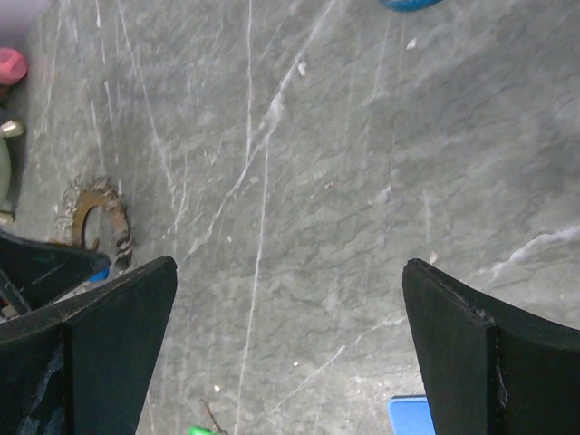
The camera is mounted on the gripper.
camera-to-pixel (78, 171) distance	49 cm.
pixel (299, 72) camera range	26 cm.
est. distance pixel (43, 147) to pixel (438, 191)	56 cm.
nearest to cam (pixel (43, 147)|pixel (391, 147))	Pixel (391, 147).
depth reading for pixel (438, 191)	21 cm.
